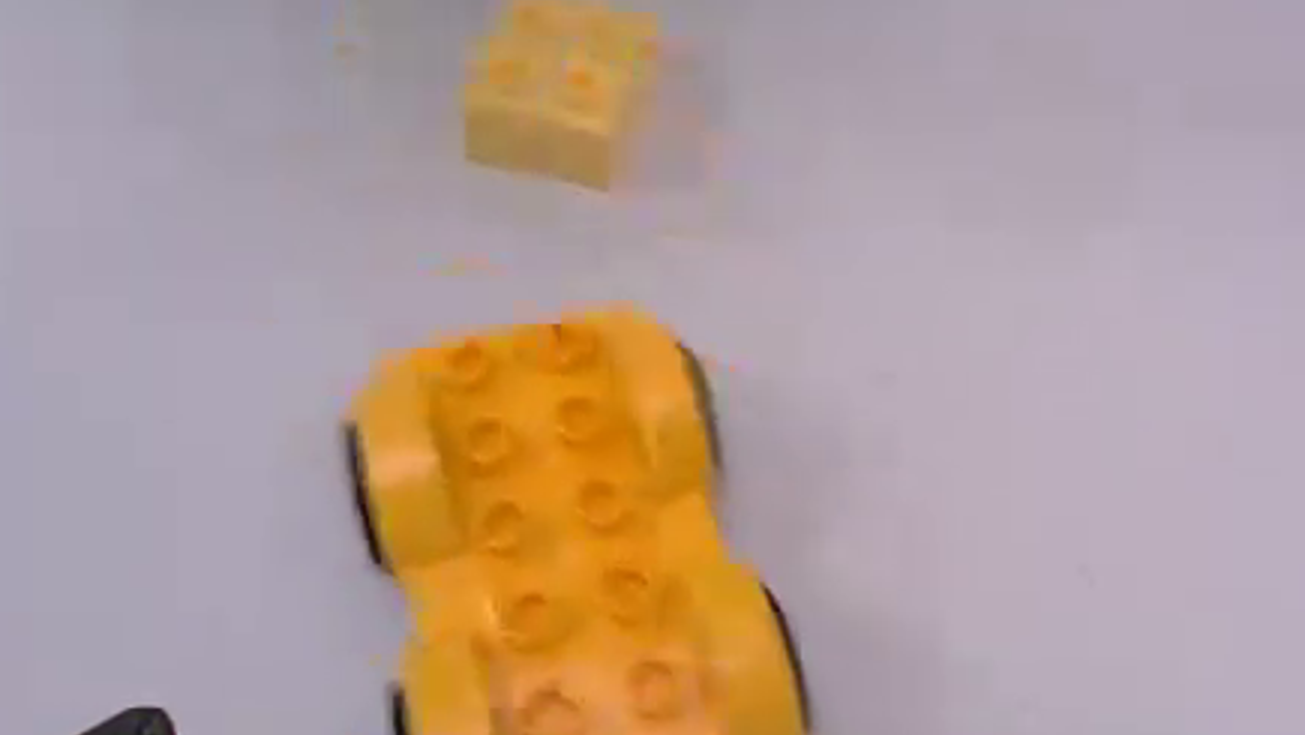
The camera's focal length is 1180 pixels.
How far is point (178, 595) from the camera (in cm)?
20.7
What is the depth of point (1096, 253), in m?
0.261
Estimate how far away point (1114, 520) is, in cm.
22.7
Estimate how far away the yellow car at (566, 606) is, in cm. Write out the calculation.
Physical size ≈ 5.4 cm
Opposite edges: (411, 637), (749, 570)
Size in the image = sqrt((749 - 411)^2 + (637 - 570)^2) = 345 px
Distance from the camera = focal length * physical size / size in the image = 1180 * 5.4 / 345 = 18.5 cm
